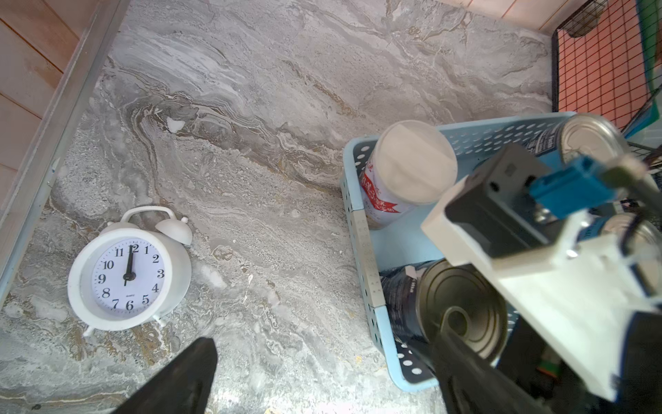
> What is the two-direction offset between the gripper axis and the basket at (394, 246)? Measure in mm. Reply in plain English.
Aligning the claw with the basket at (394, 246) in the gripper's frame takes 85 mm to the right and 79 mm down.
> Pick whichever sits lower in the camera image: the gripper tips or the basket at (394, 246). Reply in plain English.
In the camera image, the gripper tips appear lower than the basket at (394, 246).
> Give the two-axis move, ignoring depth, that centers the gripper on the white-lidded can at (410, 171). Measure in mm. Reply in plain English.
Move 64 mm to the right and 33 mm up to align with the white-lidded can at (410, 171).
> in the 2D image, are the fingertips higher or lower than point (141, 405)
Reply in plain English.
The fingertips are higher in the 2D image.
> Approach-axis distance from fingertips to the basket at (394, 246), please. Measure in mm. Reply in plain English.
Around 175 mm forward.
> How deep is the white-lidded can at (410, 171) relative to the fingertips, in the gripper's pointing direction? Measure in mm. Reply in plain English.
That'd be 106 mm.
